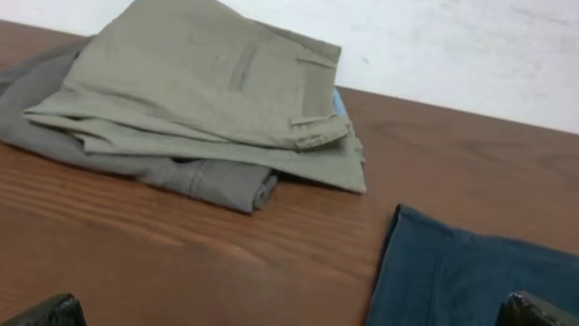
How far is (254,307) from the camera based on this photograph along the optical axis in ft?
0.931

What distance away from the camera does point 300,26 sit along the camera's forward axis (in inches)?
22.24

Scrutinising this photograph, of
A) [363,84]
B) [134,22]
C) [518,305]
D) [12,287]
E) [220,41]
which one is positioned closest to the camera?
[518,305]

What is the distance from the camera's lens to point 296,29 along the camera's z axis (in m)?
0.568

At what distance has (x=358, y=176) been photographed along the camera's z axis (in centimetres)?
40.7

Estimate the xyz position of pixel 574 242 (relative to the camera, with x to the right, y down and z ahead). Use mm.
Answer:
(260, 73, 394)

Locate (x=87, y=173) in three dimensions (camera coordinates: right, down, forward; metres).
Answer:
(-0.170, 0.009, 0.369)

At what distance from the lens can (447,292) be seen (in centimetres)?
31.1

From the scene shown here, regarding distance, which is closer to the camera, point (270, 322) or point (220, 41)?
point (270, 322)

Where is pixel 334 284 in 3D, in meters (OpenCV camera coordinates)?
(0.031, 0.086, 0.310)

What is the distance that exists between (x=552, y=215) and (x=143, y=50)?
0.428m

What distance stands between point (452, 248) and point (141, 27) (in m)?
0.365

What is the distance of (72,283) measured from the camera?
278 millimetres

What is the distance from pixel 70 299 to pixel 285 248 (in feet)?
0.820

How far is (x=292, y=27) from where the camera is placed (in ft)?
1.861

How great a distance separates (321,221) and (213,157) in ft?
0.340

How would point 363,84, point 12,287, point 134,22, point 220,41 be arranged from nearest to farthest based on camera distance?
point 12,287, point 134,22, point 220,41, point 363,84

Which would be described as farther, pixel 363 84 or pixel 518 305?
pixel 363 84

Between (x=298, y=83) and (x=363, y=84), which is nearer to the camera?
(x=298, y=83)

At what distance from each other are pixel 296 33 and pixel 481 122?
27.1 centimetres

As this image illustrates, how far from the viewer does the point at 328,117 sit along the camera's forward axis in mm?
412

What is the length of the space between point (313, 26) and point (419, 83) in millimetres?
160

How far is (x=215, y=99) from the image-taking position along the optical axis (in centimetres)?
40.0
